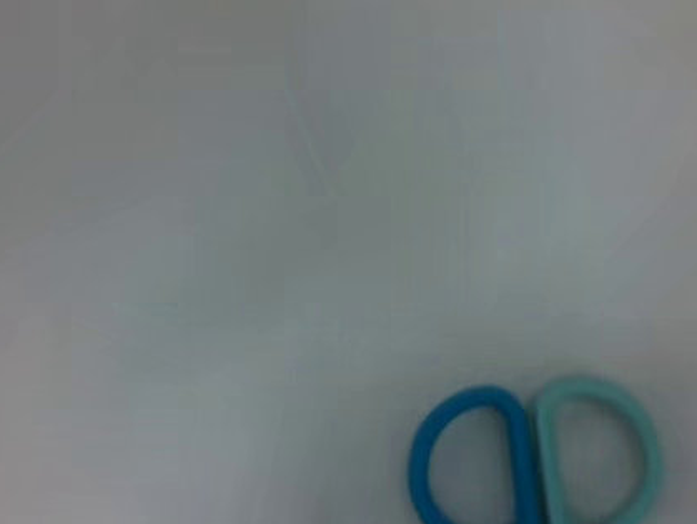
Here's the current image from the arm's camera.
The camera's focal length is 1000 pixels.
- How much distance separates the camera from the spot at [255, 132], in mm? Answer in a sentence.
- In camera coordinates, the spot at [255, 132] has a depth of 226 mm.
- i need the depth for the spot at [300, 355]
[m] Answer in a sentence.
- The spot at [300, 355] appears at a camera distance of 0.218 m.
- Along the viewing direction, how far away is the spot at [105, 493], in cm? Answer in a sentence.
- From the viewpoint of this photo, the spot at [105, 493] is 21.6 cm away.
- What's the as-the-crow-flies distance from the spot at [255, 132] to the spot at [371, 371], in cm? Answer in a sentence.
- The estimated distance from the spot at [371, 371] to the spot at [255, 132] is 5.9 cm.
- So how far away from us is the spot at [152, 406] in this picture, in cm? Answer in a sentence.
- The camera sees the spot at [152, 406] at a depth of 21.8 cm.
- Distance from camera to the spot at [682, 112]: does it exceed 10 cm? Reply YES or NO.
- YES
